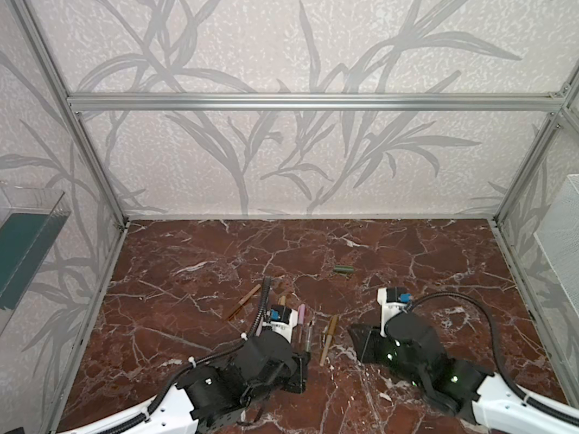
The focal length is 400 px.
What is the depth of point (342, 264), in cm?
113.0
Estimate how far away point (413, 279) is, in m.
1.095
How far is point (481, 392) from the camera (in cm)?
56.2
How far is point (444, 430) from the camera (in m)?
0.844
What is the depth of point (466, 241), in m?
1.185
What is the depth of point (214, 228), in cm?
121.6
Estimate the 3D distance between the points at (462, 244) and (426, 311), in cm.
27.5
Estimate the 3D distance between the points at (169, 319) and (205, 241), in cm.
27.4
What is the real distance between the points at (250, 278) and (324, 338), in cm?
26.8
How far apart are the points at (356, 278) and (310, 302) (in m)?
0.154
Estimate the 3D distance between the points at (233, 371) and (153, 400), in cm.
11.7
